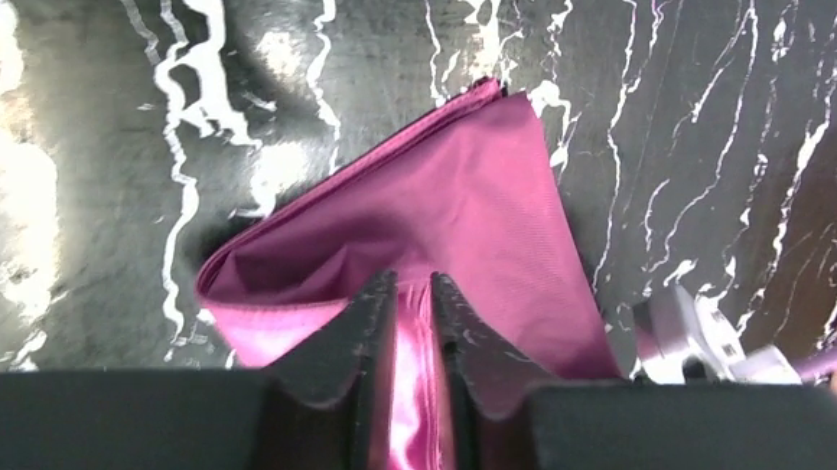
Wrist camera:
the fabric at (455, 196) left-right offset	1.5 centimeters right.
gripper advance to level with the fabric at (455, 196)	7.7 centimeters.
